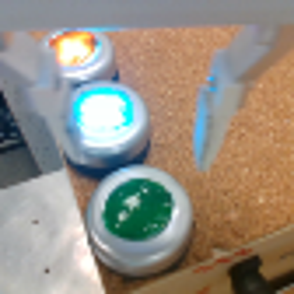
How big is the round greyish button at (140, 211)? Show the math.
Actual size ≈ 6.8 cm
Endpoints: (140, 166), (140, 274)
Size in pixels = 274 − 166 = 108 px
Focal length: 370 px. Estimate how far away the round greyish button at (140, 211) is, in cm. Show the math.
Distance from the camera = focal length × actual size ÷ size in pixels = 370 × 6.8 ÷ 108 = 23.3 cm
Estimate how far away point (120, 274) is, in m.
0.241
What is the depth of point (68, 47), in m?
0.301
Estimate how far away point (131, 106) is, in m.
0.269
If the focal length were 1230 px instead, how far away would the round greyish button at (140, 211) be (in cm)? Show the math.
Distance from the camera = focal length × actual size ÷ size in pixels = 1230 × 6.8 ÷ 108 = 77.4 cm
